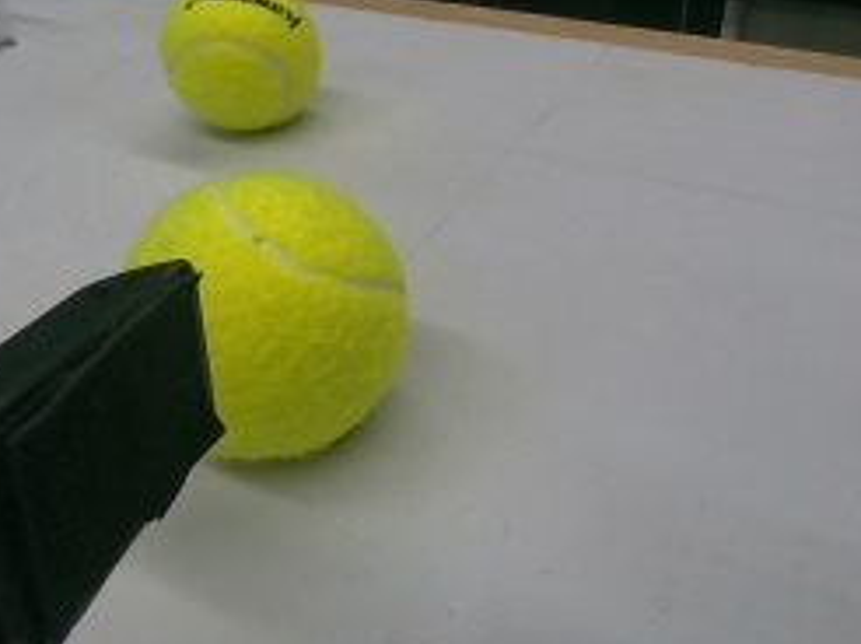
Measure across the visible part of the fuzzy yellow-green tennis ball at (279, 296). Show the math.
True size ≈ 6.2 cm
Endpoints: (226, 177), (341, 436)
Apparent size = √((341 - 226)² + (436 - 177)²) = 283 px
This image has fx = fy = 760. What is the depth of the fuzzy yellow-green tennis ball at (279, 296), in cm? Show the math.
Distance = focal length · true size / apparent size = 760 · 6.2 / 283 = 16.7 cm
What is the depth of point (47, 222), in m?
0.278
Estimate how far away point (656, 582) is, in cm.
16.1
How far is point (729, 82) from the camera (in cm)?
39.2
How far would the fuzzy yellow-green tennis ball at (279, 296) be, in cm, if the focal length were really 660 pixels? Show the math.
Distance = focal length · true size / apparent size = 660 · 6.2 / 283 = 14.5 cm
